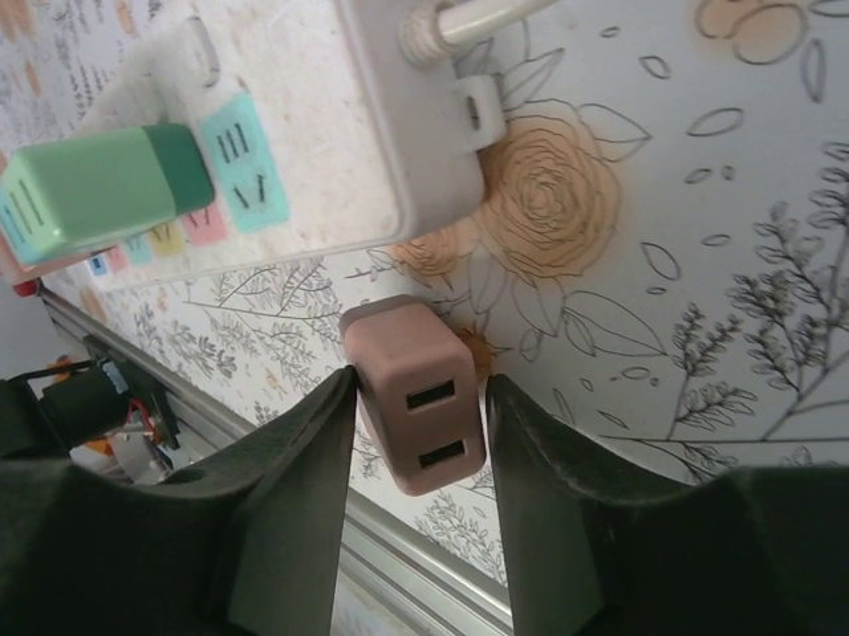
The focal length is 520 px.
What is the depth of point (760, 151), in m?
0.09
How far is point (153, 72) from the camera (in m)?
0.16
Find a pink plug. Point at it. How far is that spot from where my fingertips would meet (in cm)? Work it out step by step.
Where the fingertips would meet: at (420, 383), depth ≈ 14.9 cm
Pink plug: at (419, 410), depth ≈ 13.2 cm
Ahead = object depth − fingertip depth = 13.2 − 14.9 = -1.7 cm
Right of the fingertips ≈ 0.0 cm
Down from the fingertips ≈ 0.5 cm
Distance = √(ahead² + right² + down²) = √((-1.7)² + 0.0² + 0.5²) = 1.8 cm
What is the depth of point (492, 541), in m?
0.19
